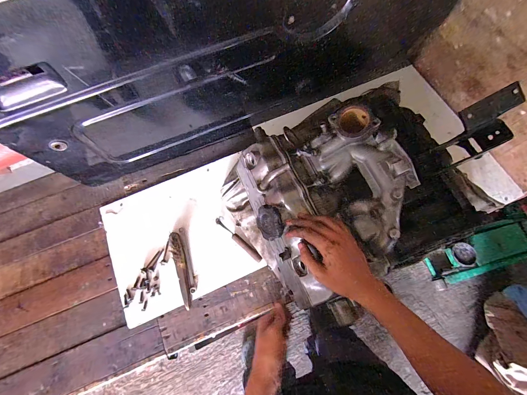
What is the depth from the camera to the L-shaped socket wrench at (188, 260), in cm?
72.4
